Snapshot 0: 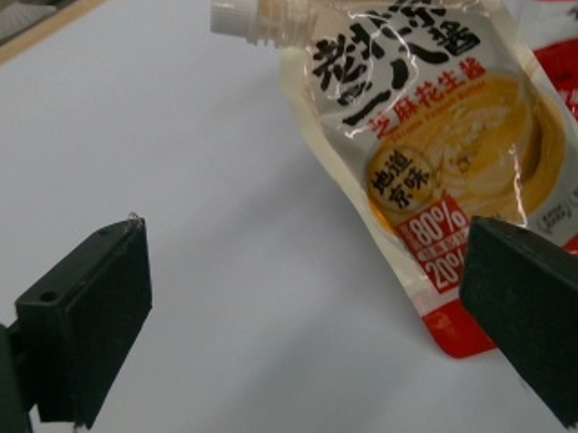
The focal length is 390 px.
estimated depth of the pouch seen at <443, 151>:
14.4 cm
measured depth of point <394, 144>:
14.5 cm
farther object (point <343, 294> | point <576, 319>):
point <343, 294>
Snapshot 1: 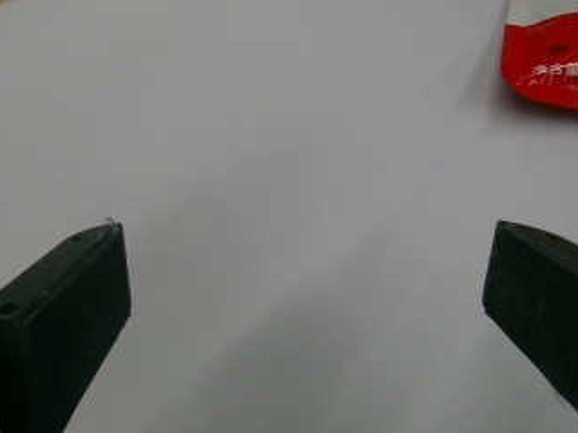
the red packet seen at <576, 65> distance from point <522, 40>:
3.4 cm
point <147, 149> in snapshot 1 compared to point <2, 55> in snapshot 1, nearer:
point <147, 149> in snapshot 1
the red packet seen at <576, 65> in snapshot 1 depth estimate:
17.7 cm
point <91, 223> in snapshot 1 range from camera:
17.9 cm
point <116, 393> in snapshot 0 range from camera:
16.1 cm
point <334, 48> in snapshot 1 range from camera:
23.1 cm
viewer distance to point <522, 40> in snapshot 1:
20.1 cm
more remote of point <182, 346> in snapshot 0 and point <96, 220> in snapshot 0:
point <96, 220> in snapshot 0
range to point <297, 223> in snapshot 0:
19.2 cm
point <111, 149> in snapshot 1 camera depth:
20.4 cm
